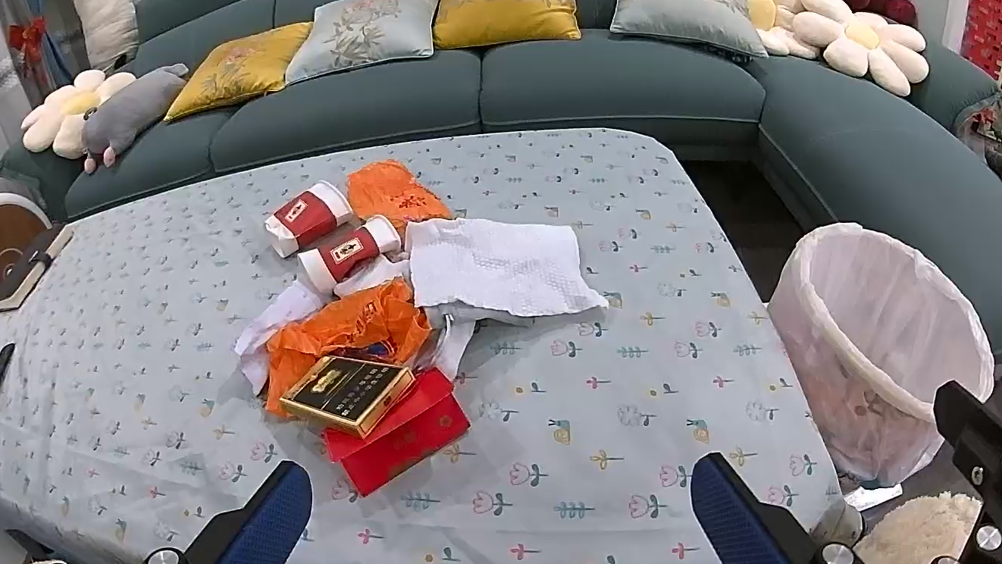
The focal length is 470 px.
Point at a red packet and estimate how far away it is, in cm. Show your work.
Position in the image: (405, 438)
Edge pixels: (341, 465), (455, 399)
Size in the image = sqrt((455 - 341)^2 + (465 - 399)^2) = 132 px
Physical size: about 8.6 cm
Depth = focal length * physical size / size in the image = 470 * 8.6 / 132 = 30.6 cm
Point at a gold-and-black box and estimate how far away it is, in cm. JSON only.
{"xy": [349, 394], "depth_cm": 29.3}
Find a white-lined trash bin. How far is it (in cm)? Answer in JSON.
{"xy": [883, 347], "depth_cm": 43.2}
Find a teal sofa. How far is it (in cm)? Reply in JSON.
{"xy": [496, 82], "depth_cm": 97.1}
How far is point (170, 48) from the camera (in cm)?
123.2
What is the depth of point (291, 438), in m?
0.320
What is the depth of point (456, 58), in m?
1.059
